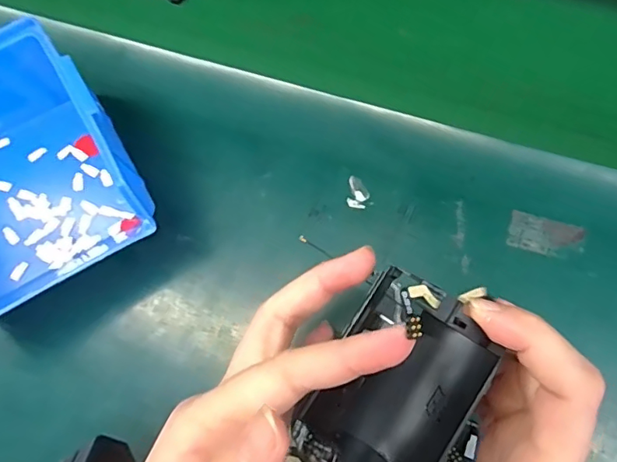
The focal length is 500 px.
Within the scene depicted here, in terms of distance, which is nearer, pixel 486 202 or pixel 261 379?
pixel 261 379

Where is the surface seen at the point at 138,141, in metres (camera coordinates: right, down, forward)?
(-0.103, -0.057, 0.335)

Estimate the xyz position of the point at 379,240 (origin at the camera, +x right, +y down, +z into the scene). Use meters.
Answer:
(0.043, 0.005, 0.294)

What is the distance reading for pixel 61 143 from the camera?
0.34 metres

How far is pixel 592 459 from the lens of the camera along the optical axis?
24.8 centimetres

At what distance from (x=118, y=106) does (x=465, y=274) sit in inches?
9.55

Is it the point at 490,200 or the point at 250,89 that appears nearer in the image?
the point at 490,200

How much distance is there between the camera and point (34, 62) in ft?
1.02

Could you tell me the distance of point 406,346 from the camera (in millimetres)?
168

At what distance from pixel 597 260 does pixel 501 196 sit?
67 mm

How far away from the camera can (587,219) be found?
0.910ft

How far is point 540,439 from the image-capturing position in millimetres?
156

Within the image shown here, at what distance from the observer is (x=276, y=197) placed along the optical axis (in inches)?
12.26

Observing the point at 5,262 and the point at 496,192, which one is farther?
the point at 5,262

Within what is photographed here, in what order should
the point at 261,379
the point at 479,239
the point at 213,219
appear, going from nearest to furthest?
the point at 261,379
the point at 479,239
the point at 213,219

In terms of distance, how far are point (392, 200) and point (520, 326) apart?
0.15 meters

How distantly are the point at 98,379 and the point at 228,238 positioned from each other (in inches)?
3.99

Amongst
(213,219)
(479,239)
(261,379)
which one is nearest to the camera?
(261,379)

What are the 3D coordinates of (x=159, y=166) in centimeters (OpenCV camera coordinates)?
(-9.0, -4.1, 33.0)

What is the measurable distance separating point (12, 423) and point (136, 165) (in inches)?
6.04

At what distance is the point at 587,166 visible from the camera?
28.2 centimetres

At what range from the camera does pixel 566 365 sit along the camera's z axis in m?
0.15

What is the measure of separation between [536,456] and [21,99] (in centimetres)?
33.4
